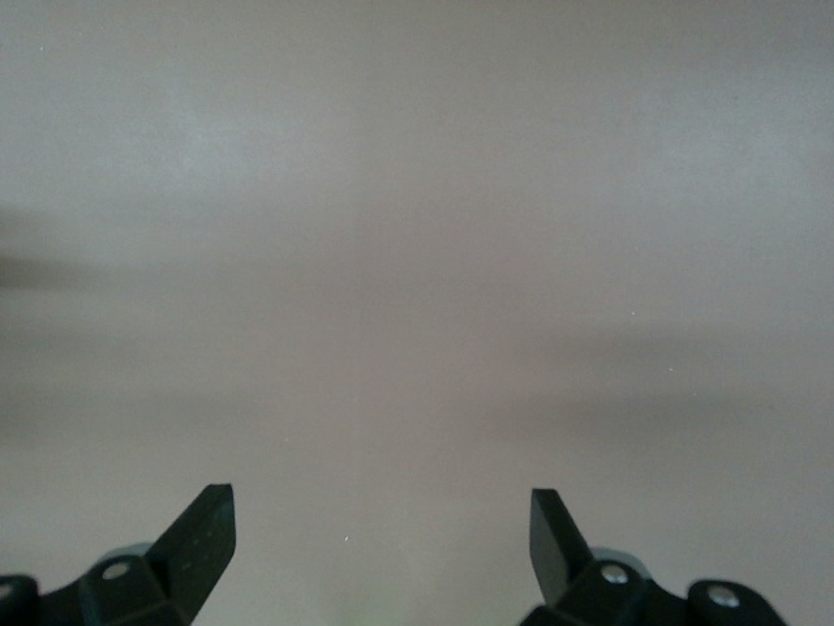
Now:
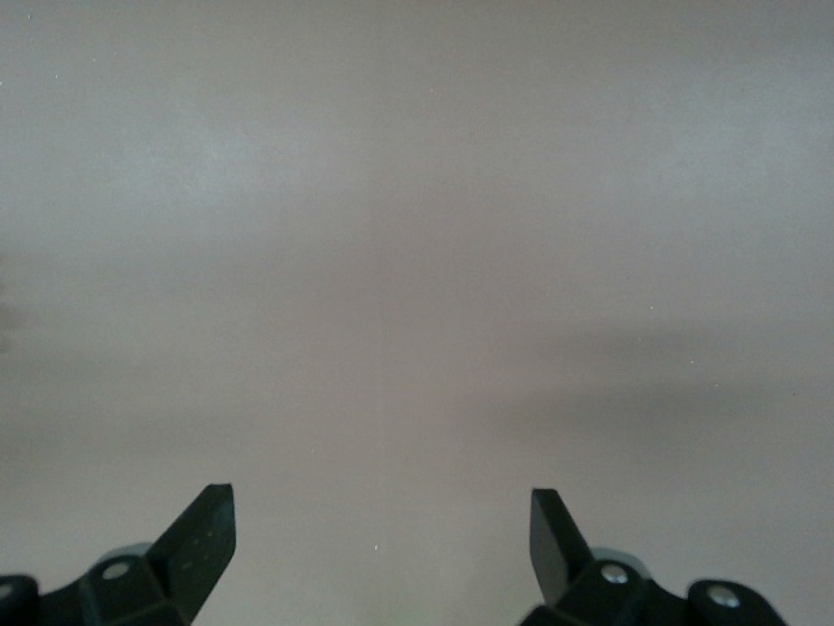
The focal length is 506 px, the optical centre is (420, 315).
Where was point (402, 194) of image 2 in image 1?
[386, 186]
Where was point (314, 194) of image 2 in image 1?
[298, 182]
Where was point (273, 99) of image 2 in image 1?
[260, 83]
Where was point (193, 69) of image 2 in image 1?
[181, 49]
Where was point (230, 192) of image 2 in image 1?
[213, 175]
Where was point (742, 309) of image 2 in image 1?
[723, 319]
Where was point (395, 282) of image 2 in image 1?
[376, 274]
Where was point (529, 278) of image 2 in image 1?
[511, 277]
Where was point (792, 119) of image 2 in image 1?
[784, 130]
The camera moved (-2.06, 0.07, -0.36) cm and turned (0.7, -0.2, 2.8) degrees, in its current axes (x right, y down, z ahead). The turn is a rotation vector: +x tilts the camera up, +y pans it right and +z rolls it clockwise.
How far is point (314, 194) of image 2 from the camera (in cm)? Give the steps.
Match in image 1: (298, 182)
Lens distortion: small
With the camera's turn undone = (298, 182) rotated by (-0.7, 0.2, -2.8) degrees = (294, 195)
Shift in x = 294 − 314 = -20 px
Pixels from centre = 294 − 420 = -126 px
Depth = (focal length × move right − pixels from centre × move ahead) ÷ shift = (506 × (-2.06) − (-126) × (-0.36)) ÷ (-20) = (-1042.36 − 45.36) ÷ (-20) = -1087.72 ÷ (-20) = 54.4 cm
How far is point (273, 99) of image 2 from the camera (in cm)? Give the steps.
Match in image 1: (260, 83)
Lens distortion: small
With the camera's turn undone = (260, 83) rotated by (-0.7, 0.2, -2.8) degrees = (252, 99)
Shift in x = 252 − 273 = -21 px
Pixels from centre = 252 − 420 = -168 px
Depth = (focal length × move right − pixels from centre × move ahead) ÷ shift = (506 × (-2.06) − (-168) × (-0.36)) ÷ (-21) = (-1042.36 − 60.48) ÷ (-21) = -1102.84 ÷ (-21) = 52.5 cm
